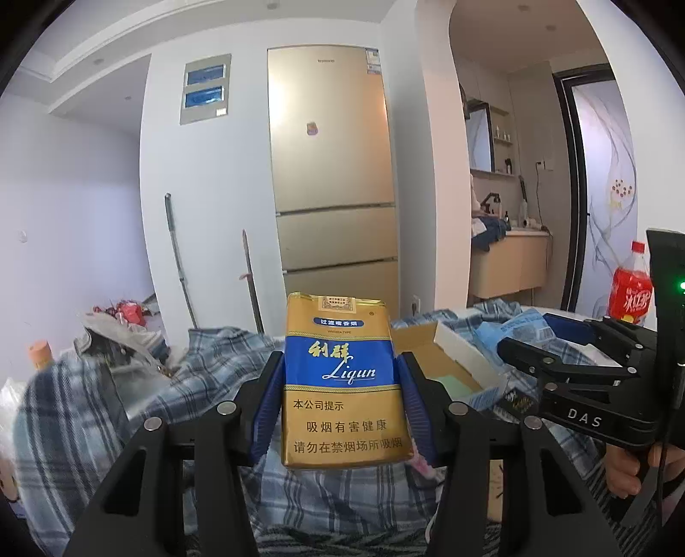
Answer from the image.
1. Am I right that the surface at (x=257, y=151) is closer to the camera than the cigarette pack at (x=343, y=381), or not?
no
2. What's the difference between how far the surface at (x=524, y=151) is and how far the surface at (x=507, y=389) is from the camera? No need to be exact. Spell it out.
one hundred twenty-nine centimetres
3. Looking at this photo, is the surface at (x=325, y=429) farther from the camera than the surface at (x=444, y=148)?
no
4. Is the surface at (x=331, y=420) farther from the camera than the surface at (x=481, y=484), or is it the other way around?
the surface at (x=331, y=420)
